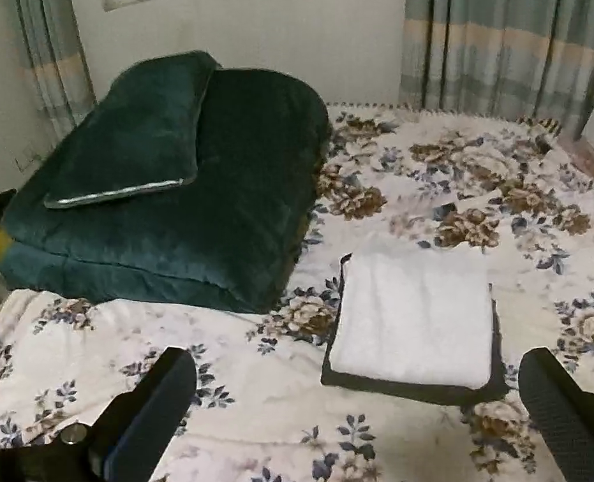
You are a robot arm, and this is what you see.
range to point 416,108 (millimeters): 1375
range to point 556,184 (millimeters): 911
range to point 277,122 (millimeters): 923
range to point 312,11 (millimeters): 1283
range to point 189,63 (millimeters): 1052
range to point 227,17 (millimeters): 1353
